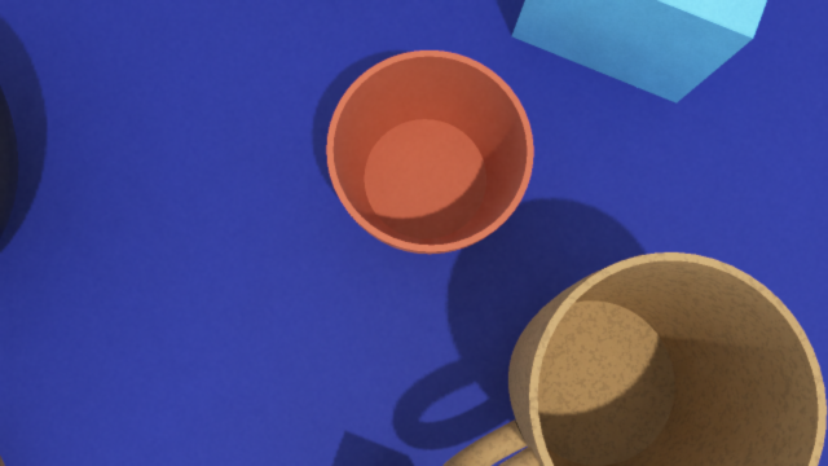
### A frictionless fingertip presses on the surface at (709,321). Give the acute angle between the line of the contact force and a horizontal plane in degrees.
about 5°

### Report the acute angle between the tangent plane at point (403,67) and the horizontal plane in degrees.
about 86°

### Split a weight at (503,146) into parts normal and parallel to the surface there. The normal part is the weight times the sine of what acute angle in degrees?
about 12°

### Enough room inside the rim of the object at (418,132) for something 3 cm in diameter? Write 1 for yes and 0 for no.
1

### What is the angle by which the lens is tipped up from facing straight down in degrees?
about 8°

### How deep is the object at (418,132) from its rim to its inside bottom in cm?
about 5 cm

